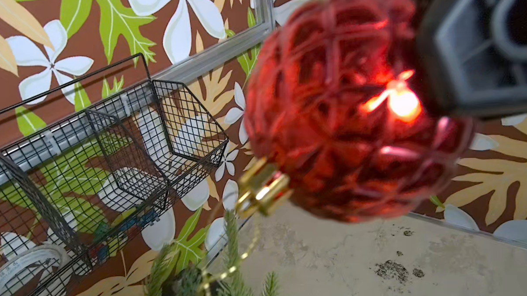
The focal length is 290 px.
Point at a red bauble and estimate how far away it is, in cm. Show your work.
Location: (340, 124)
Opposite edges: (299, 8), (401, 214)
Size in pixels = √((401 - 299)² + (214 - 8)²) = 230 px
True size ≈ 5.0 cm
Distance = focal length · true size / size in pixels = 290 · 5.0 / 230 = 6.3 cm
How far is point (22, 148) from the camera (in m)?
0.349
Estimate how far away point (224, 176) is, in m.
0.717
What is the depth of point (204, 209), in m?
0.684
